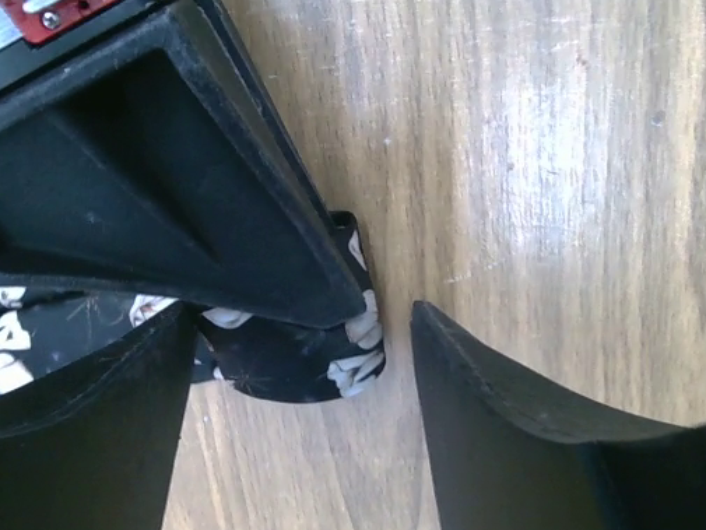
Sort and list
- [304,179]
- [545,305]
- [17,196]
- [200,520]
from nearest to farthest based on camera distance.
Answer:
1. [17,196]
2. [304,179]
3. [545,305]
4. [200,520]

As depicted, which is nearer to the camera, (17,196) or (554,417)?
(554,417)

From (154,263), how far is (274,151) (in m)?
0.037

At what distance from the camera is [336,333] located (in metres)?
0.142

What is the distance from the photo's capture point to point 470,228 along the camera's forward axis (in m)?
0.149

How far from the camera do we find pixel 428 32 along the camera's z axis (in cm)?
13.3

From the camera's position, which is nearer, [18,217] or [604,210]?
[18,217]

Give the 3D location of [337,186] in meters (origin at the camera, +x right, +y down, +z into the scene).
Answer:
(-0.004, -0.021, 0.148)

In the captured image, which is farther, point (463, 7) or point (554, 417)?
point (463, 7)

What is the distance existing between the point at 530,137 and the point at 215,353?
0.100 metres

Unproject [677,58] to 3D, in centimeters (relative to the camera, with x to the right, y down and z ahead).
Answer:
(7.7, -4.9, 13.1)

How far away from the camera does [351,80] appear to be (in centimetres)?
13.9

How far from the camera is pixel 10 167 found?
9.1 centimetres

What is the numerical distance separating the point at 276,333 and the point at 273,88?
6.4cm

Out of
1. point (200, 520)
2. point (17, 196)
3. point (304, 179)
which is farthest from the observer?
point (200, 520)

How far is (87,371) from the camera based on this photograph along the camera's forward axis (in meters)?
0.093

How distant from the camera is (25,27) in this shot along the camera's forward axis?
0.070m

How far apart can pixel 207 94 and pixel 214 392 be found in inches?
4.54

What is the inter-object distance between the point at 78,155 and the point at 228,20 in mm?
48

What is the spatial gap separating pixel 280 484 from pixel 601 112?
0.147 m

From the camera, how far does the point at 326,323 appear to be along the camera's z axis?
0.431ft

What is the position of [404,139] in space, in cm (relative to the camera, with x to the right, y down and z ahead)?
(1.3, -3.3, 14.2)

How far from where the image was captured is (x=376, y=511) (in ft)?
0.598
